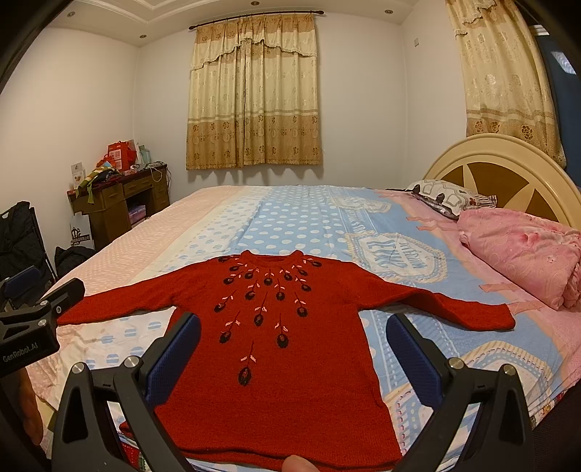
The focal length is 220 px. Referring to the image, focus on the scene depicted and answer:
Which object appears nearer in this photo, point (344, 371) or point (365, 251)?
point (344, 371)

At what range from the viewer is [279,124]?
2.03m

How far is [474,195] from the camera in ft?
2.98

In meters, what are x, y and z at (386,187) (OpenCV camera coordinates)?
(1.033, -0.693, 2.261)

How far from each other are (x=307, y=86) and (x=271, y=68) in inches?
17.15

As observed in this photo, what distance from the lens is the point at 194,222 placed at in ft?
2.86

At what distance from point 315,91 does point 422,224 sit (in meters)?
1.81

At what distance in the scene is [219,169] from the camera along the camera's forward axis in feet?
7.54

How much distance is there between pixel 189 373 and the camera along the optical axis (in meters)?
0.28

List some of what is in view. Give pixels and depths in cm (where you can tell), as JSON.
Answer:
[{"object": "pink quilt", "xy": [526, 250]}, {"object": "curtains", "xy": [254, 97], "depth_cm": 189.4}, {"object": "red sweater", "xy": [283, 381], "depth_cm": 28.2}]

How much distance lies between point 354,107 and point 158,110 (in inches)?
90.12

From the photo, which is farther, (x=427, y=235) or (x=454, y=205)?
(x=454, y=205)

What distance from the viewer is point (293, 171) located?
228.8cm

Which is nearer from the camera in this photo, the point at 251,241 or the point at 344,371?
the point at 344,371

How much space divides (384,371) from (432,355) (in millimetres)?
263

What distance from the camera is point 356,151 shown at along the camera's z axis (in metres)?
2.14

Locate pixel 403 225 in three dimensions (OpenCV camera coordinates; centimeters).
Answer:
(46.3, -10.3, 85.3)

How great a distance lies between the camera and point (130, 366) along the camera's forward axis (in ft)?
0.20
